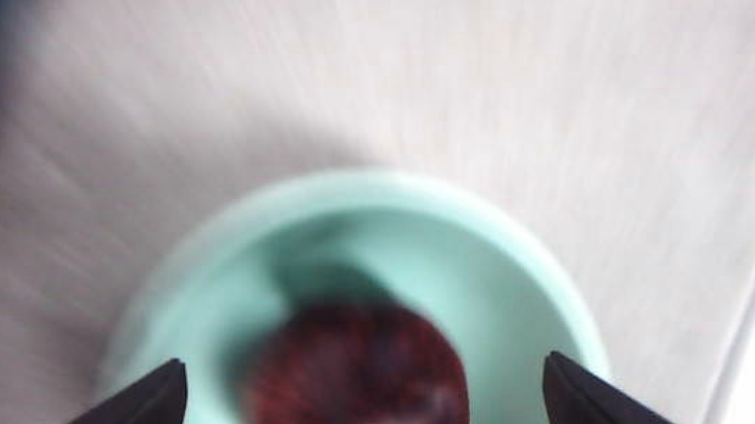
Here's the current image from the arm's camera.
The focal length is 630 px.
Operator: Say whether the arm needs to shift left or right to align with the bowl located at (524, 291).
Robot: right
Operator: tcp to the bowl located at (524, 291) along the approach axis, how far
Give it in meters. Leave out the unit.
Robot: 0.045
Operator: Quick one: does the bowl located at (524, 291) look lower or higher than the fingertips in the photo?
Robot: higher
